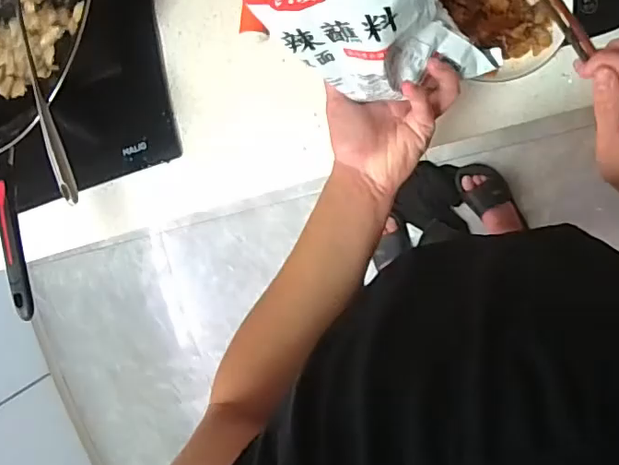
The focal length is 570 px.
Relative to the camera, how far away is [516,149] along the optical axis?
4.380ft

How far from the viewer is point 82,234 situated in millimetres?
811

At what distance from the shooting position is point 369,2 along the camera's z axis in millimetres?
345

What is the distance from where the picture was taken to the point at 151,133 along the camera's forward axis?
730mm

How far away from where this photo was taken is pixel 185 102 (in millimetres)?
717

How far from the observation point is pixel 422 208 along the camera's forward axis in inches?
55.35

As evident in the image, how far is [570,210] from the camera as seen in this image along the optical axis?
134.0cm

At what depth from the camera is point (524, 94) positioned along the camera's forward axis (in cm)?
60.7
